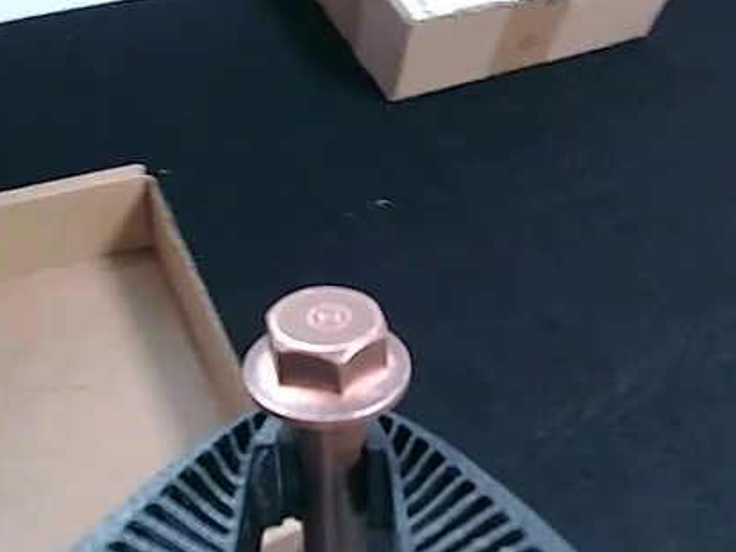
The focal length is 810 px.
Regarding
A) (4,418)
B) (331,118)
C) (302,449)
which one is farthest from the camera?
(331,118)

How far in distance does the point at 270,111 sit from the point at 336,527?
0.935ft

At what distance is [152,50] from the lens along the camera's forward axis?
388 millimetres

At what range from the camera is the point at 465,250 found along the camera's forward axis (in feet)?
1.18

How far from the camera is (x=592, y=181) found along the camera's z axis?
0.40 m

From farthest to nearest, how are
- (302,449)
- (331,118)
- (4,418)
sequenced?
1. (331,118)
2. (4,418)
3. (302,449)

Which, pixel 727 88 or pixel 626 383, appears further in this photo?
pixel 727 88

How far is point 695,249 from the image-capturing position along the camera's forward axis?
1.275 feet

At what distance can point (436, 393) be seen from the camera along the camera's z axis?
31.4 centimetres

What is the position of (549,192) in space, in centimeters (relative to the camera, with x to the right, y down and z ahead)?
(8.8, -4.1, 39.0)

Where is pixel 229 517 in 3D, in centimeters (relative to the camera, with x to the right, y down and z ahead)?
(-1.7, 2.9, 10.0)

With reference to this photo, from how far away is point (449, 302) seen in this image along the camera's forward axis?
1.116ft

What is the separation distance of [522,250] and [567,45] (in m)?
0.14

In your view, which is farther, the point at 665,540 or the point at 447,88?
the point at 447,88

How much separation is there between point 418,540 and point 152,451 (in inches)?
8.13

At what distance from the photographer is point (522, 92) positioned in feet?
1.40

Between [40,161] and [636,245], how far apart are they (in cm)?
26.8

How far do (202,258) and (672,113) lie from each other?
0.27 m

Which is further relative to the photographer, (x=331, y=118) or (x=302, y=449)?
(x=331, y=118)

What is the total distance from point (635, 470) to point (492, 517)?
0.788 ft

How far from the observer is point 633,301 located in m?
0.36

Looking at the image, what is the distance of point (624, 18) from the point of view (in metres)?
0.45

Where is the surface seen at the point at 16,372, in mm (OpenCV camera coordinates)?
(-122, 34, 287)
